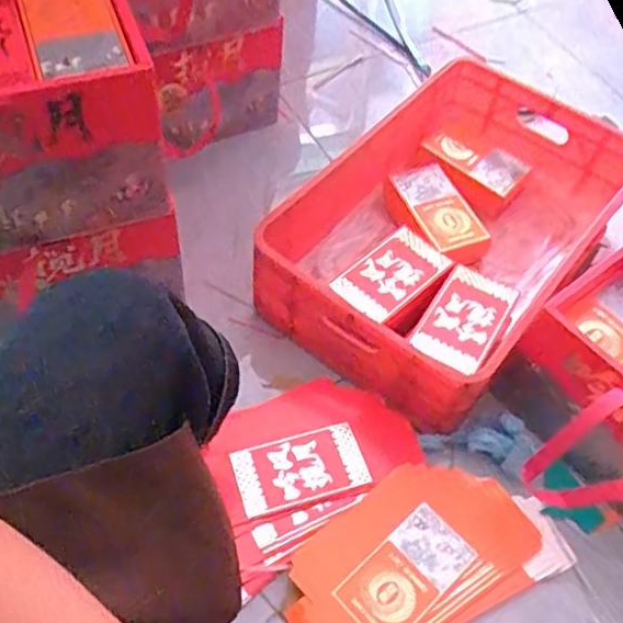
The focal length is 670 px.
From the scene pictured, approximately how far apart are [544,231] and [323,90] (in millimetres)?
571

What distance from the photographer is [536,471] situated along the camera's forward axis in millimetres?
778

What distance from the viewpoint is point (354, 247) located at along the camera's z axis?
3.576ft

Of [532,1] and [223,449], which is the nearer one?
[223,449]

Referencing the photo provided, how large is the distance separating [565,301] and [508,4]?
40.77 inches

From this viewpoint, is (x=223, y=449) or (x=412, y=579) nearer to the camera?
(x=412, y=579)

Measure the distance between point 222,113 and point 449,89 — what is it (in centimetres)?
39.7

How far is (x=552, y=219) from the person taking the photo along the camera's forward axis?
115.7cm

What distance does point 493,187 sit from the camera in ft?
3.704

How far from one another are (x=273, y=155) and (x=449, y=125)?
391mm

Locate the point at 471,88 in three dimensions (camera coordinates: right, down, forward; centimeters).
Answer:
(27.6, -38.7, 119.1)

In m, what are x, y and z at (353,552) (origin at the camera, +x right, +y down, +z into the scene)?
(0.049, 0.279, 0.762)

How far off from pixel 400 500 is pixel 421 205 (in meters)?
0.495

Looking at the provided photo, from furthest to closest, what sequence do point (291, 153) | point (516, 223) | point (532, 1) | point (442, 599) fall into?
1. point (532, 1)
2. point (291, 153)
3. point (516, 223)
4. point (442, 599)

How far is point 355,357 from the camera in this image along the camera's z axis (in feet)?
2.956

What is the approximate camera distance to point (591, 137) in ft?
3.720

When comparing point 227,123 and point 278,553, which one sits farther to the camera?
point 227,123

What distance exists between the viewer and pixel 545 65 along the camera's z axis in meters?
1.511

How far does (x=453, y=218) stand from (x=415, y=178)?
3.57 inches

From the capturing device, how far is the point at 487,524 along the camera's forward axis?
81.0 cm

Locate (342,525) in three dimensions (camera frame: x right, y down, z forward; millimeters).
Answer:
(37, 254, 780)

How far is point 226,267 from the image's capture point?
1148mm

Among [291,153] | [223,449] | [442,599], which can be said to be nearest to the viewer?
[442,599]
